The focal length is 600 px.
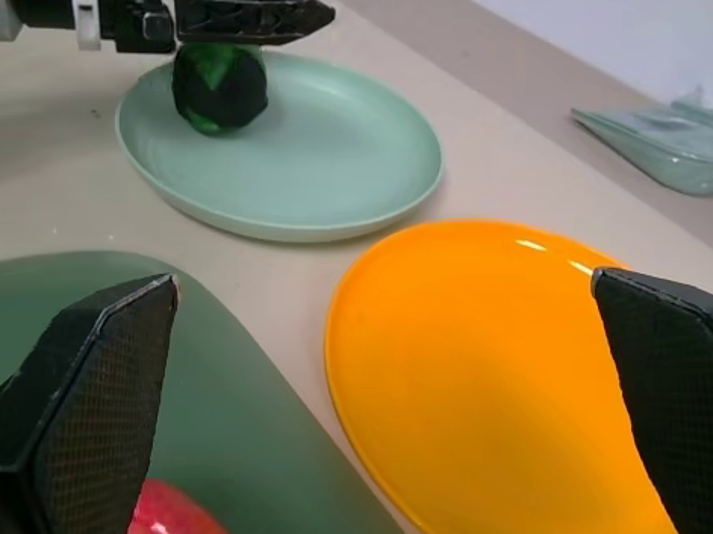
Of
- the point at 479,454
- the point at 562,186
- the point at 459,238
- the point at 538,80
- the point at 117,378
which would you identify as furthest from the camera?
the point at 538,80

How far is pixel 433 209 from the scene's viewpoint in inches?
14.23

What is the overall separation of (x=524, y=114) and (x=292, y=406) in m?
0.351

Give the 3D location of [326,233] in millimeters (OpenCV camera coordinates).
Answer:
(-16, -17, 307)

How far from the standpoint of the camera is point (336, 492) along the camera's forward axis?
8.54 inches

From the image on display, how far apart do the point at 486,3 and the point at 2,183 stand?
545mm

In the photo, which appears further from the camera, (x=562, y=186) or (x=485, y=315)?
(x=562, y=186)

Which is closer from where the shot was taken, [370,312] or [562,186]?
[370,312]

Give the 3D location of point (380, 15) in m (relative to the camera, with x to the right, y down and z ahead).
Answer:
(0.024, -0.255, 0.602)

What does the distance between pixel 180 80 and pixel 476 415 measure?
244 mm

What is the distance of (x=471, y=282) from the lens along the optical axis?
316 mm

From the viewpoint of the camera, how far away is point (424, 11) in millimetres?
641

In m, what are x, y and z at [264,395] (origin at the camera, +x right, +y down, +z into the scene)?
(-0.037, 0.052, 0.240)

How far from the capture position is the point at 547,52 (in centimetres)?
61.8

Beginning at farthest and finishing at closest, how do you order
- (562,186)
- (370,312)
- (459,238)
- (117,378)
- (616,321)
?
(562,186) → (459,238) → (370,312) → (616,321) → (117,378)

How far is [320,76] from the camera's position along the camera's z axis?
16.99 inches

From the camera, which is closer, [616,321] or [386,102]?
[616,321]

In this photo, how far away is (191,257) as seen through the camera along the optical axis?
0.951 ft

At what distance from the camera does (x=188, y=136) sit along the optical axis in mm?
362

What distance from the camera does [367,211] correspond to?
1.108ft

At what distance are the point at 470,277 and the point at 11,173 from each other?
250 millimetres

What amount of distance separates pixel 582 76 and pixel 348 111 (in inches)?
11.24

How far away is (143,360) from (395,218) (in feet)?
0.823
